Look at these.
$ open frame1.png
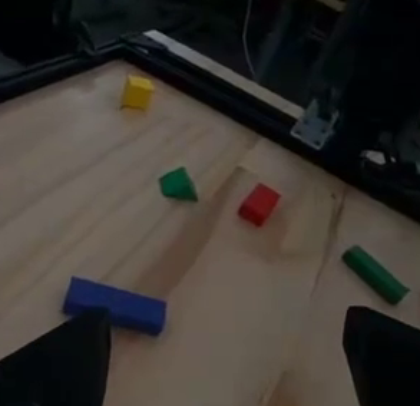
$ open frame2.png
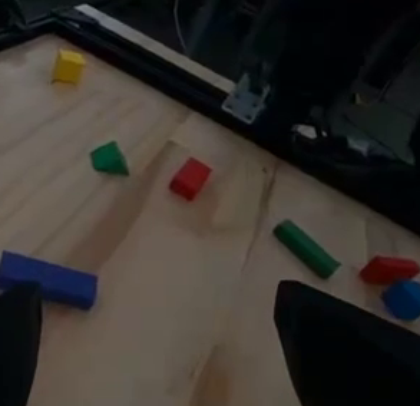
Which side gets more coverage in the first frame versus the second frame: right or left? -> left
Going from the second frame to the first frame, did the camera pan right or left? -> left
